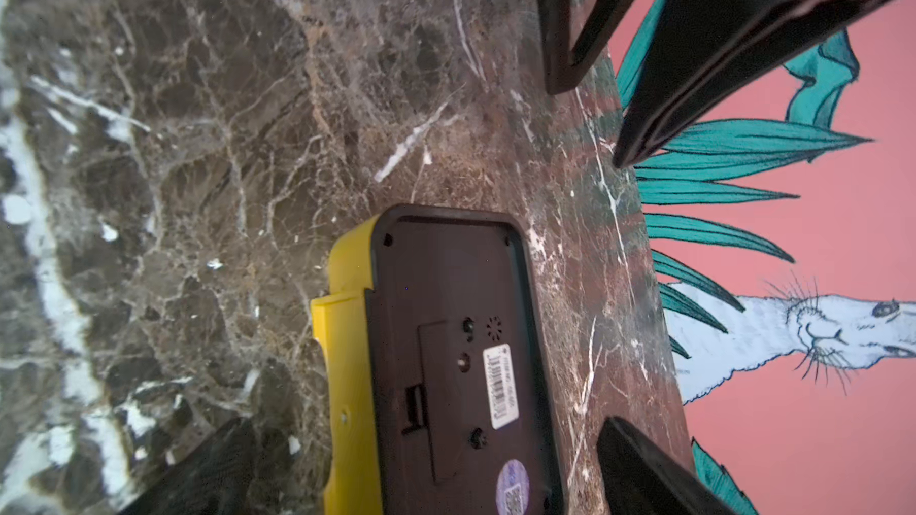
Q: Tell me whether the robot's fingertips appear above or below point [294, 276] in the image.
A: below
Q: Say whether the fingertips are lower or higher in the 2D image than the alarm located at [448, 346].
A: lower
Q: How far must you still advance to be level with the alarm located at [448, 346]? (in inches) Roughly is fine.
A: 2
